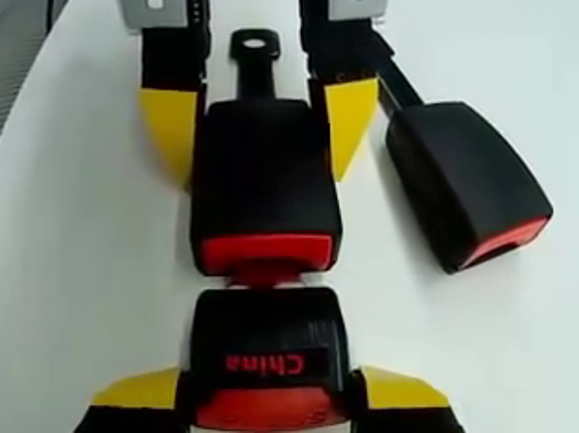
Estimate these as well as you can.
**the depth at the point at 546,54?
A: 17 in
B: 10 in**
B

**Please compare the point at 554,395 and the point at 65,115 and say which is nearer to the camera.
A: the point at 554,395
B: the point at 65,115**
A

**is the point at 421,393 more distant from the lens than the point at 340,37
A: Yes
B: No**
B

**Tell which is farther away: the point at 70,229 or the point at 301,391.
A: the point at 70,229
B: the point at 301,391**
A

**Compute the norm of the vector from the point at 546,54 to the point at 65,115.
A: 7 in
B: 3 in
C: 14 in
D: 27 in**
C

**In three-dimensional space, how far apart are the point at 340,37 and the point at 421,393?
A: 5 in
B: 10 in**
A

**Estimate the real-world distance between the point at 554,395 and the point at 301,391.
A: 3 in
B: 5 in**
B

